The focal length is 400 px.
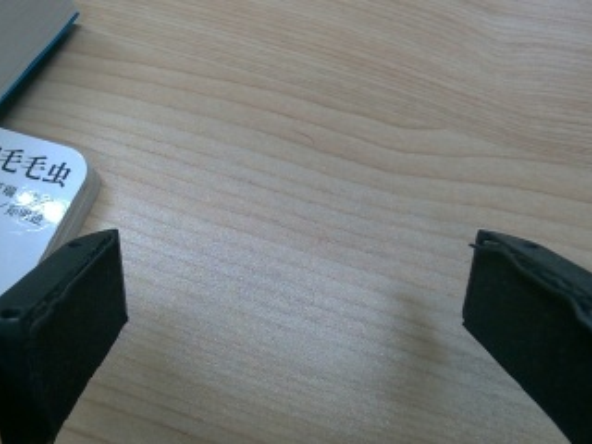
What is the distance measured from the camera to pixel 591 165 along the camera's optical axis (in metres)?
0.14

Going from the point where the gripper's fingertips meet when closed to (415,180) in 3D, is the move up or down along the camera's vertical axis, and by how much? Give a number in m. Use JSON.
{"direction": "up", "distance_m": 0.020}

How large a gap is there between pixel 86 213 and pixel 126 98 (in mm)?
46

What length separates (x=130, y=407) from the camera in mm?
102

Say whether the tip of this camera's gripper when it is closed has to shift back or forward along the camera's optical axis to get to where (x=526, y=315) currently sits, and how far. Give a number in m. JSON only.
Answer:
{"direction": "back", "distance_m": 0.037}

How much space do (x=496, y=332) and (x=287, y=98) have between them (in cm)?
9.8

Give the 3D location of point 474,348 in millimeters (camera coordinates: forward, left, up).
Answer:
(114, -48, -35)

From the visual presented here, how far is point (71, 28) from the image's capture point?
150 millimetres

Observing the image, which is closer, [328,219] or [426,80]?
[328,219]

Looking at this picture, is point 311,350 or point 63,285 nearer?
point 63,285

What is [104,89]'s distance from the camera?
0.14 metres

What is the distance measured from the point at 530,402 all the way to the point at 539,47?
0.410 feet

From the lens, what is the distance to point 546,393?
0.07 metres

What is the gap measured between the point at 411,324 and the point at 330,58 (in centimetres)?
9.8

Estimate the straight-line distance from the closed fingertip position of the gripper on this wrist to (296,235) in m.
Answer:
0.01

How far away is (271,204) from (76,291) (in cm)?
7.0

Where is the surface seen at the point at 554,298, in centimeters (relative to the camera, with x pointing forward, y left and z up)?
(6.9, -4.1, -1.2)

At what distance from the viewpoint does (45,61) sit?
14.3 centimetres

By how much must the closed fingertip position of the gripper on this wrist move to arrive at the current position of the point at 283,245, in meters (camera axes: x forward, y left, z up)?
(0.009, 0.002, -0.001)

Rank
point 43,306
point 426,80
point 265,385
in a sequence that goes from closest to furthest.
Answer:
1. point 43,306
2. point 265,385
3. point 426,80

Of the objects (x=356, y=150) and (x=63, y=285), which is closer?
(x=63, y=285)

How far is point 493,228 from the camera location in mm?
128

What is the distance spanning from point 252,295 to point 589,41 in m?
0.16

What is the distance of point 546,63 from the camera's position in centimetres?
15.5

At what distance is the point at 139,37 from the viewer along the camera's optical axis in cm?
15.0

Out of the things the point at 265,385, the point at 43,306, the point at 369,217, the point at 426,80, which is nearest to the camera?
the point at 43,306

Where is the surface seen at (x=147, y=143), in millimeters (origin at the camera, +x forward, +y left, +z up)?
(132, 51, 27)
